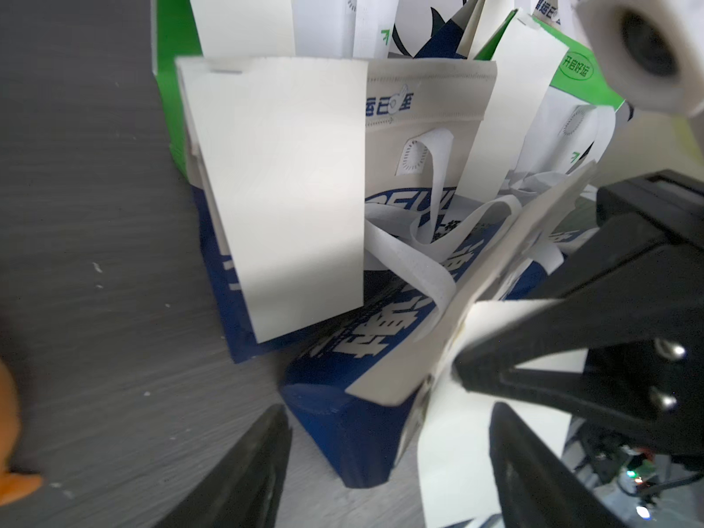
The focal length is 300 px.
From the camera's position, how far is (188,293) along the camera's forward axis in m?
0.32

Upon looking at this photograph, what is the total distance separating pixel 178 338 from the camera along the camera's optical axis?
0.30 metres

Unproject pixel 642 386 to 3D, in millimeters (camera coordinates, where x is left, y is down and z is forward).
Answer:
(-99, 39, 92)

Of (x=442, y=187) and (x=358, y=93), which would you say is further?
(x=442, y=187)

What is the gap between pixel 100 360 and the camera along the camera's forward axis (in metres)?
0.28

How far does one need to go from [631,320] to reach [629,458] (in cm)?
54.6

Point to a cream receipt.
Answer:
[456,456]

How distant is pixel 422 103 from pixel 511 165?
0.485 ft

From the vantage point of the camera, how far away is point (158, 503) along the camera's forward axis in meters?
0.26

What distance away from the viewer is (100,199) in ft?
1.05

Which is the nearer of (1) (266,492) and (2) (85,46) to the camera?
(1) (266,492)

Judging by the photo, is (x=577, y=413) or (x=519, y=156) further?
(x=519, y=156)

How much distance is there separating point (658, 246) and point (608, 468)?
0.50 m

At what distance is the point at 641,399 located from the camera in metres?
0.09

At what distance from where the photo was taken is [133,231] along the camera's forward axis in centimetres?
31.9

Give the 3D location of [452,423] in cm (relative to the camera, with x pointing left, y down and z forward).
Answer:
(-4.4, 6.4, 12.4)

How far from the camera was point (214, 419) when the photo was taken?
28.5cm

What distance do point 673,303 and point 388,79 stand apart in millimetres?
142
